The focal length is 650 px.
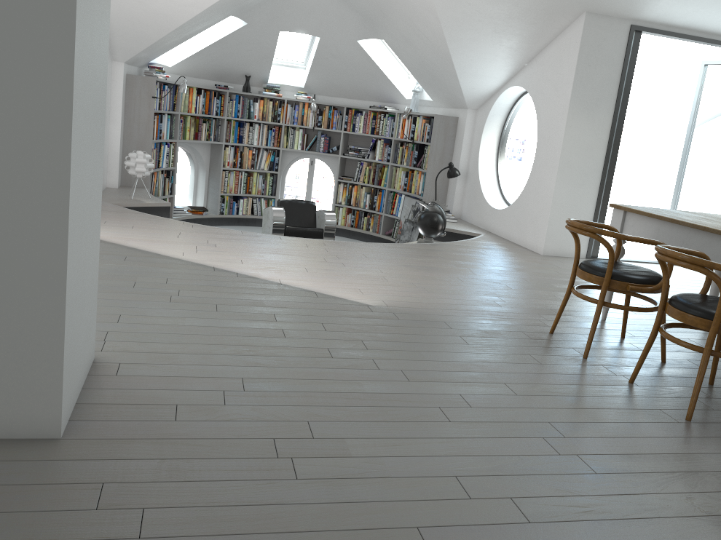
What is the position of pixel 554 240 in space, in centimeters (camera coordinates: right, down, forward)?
(204, -31, 678)

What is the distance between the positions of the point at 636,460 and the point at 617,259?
1.79 meters

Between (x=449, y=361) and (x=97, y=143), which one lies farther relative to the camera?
(x=449, y=361)

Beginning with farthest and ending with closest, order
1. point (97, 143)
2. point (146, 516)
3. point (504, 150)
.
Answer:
point (504, 150) → point (97, 143) → point (146, 516)

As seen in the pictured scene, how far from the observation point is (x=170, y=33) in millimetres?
6845

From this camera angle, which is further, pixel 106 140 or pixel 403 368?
pixel 106 140

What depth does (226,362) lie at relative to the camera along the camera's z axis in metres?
2.92

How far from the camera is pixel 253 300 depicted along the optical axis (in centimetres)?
390

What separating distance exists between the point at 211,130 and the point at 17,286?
793 cm

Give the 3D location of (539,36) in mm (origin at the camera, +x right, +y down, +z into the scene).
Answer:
(1879, -2453, 6718)

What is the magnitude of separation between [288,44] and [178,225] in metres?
17.9

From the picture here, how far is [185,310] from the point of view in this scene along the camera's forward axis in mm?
3562

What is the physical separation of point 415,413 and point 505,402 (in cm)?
47

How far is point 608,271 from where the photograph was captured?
11.6ft

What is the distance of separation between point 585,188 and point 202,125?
5.52 metres

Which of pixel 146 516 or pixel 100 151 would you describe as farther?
pixel 100 151

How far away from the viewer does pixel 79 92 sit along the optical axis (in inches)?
77.9

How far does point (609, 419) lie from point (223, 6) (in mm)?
5841

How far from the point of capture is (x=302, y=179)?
34.6 metres

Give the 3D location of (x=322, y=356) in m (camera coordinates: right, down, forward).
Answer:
(-0.18, 0.42, 3.13)

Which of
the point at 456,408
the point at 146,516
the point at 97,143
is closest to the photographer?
the point at 146,516

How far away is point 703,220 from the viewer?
392 centimetres

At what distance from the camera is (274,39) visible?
8.99 metres
